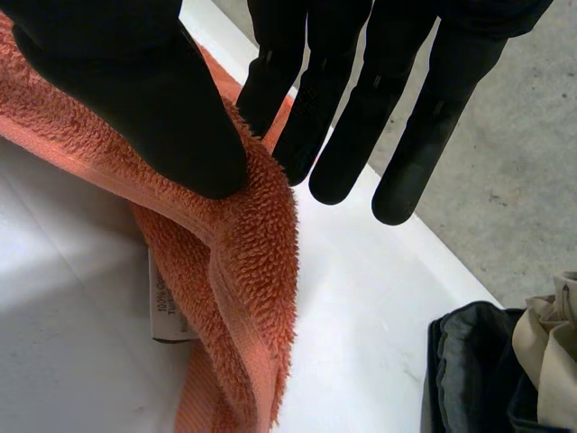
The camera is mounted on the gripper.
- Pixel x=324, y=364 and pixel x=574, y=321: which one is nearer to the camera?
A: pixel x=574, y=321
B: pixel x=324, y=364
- B
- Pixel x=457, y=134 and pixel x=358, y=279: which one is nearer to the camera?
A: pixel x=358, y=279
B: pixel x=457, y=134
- A
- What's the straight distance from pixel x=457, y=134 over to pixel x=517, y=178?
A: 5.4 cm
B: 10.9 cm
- B
